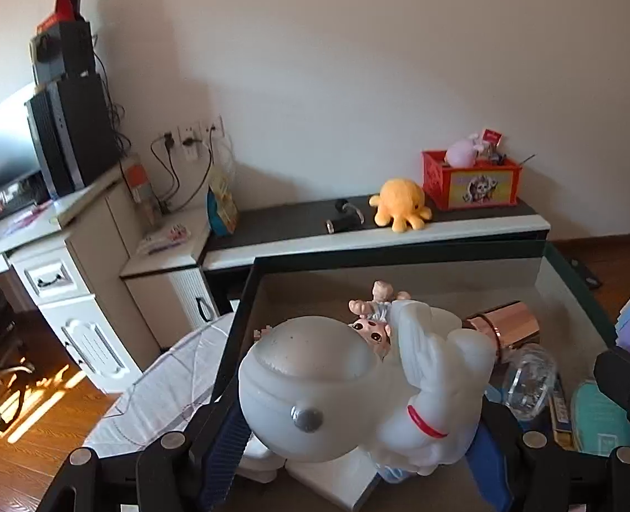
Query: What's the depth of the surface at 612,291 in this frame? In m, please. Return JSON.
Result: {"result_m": 1.186}
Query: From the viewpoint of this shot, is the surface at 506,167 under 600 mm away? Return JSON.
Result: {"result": false}
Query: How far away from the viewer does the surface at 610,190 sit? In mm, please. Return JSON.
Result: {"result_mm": 1317}
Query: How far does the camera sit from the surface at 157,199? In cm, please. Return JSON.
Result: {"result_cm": 126.1}
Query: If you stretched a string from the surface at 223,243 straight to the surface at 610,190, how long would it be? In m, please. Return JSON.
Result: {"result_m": 1.941}
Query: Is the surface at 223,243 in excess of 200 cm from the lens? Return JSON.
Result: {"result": false}
